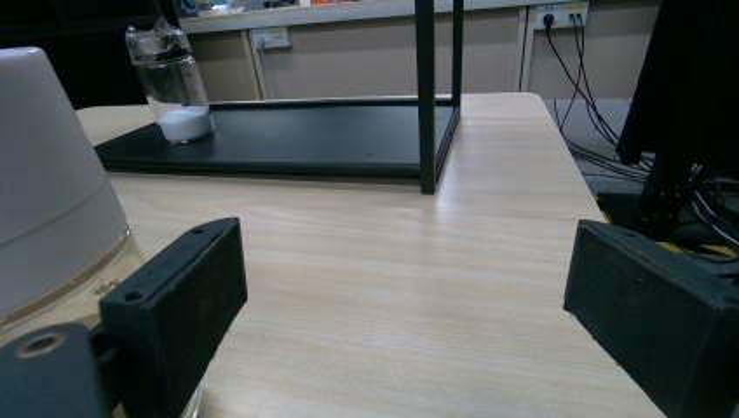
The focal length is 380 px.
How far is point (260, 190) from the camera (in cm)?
31.6
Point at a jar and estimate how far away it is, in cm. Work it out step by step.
Pixel: (175, 82)
Edges: (143, 90), (197, 71)
Span in pixels = sqrt((197 - 143)**2 + (90 - 71)**2) = 57 px
Real span ~ 5.9 cm
Distance = focal length * real span / span in pixels = 380 * 5.9 / 57 = 39.3 cm
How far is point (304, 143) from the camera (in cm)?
38.0
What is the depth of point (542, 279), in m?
0.19
